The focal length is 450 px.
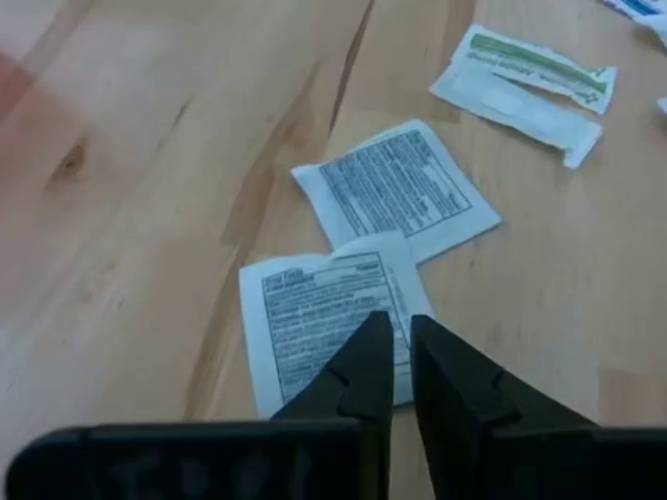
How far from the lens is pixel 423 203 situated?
14.0 cm

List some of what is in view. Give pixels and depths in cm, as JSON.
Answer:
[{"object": "printed white packet", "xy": [317, 322], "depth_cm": 12.2}]

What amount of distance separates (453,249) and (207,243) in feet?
0.241

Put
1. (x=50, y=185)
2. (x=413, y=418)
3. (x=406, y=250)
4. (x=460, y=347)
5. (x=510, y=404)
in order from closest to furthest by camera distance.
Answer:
(x=510, y=404)
(x=460, y=347)
(x=413, y=418)
(x=406, y=250)
(x=50, y=185)

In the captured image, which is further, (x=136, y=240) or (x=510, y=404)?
(x=136, y=240)

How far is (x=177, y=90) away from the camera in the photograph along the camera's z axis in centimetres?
17.3

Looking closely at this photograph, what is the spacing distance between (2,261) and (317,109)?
110 mm

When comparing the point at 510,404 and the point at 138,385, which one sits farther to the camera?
the point at 138,385

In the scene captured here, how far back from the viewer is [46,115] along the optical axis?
0.170 metres

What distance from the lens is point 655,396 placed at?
10.6 centimetres

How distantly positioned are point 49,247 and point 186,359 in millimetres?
59

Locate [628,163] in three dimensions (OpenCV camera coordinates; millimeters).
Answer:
(99, -29, 144)

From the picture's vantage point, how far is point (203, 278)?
0.432ft

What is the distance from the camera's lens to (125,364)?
0.394 ft

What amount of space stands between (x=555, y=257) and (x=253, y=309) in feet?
0.288

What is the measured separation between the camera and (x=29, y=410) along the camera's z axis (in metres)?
0.116

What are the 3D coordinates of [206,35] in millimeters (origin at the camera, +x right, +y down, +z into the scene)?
(-52, -89, 190)

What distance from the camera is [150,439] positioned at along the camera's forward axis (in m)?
0.036
